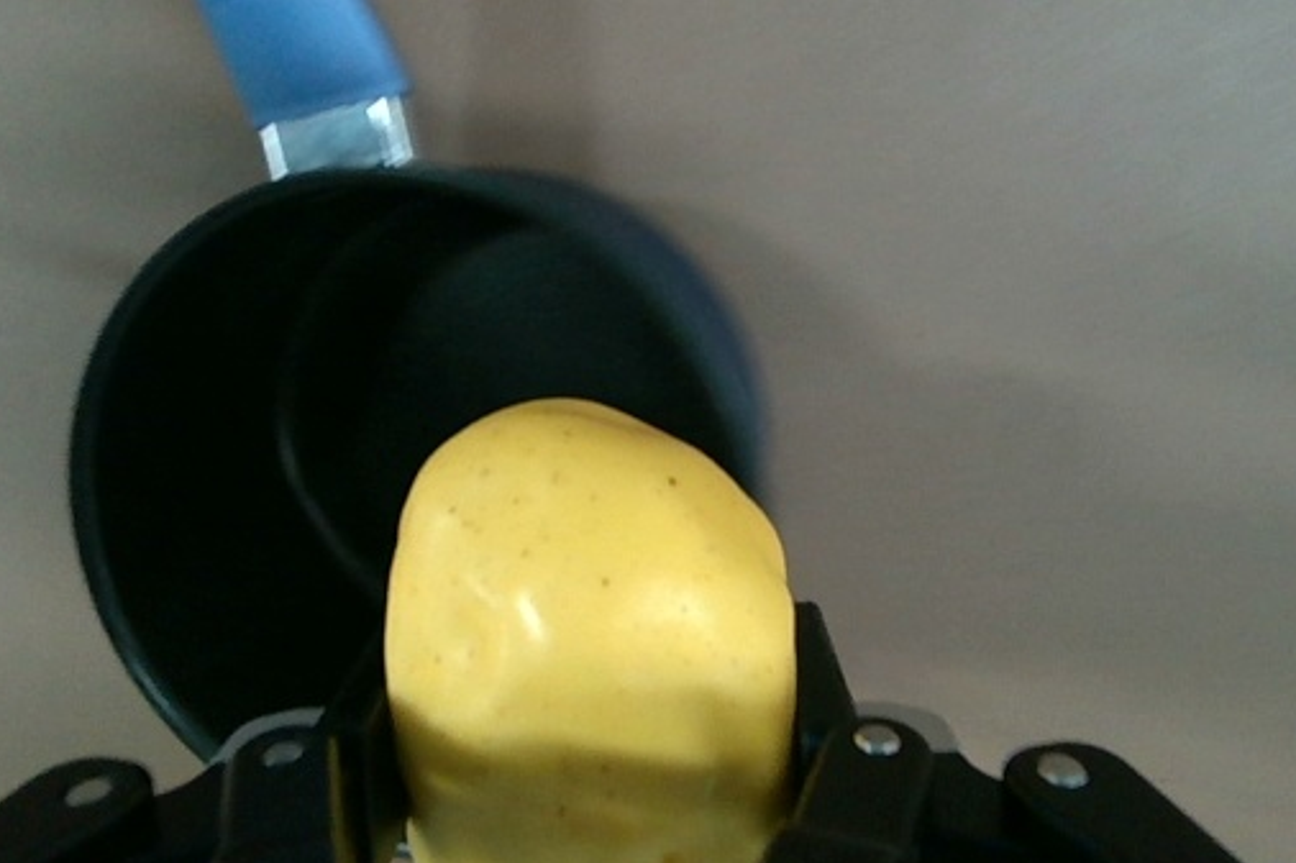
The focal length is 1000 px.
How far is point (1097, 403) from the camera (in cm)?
28.2
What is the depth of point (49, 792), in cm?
10.3
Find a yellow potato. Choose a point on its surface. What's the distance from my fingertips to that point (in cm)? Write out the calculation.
Where the fingertips would meet: at (604, 649), depth ≈ 16.4 cm
Yellow potato: at (592, 618), depth ≈ 11.9 cm
Forward = object depth - fingertip depth = 11.9 - 16.4 = -4.5 cm
Right of the fingertips ≈ 0.2 cm
Down from the fingertips ≈ -2.0 cm
Distance = sqrt(forward^2 + right^2 + down^2) = sqrt((-4.5)^2 + 0.2^2 + (-2.0)^2) = 4.9 cm
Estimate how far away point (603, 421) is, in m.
0.138
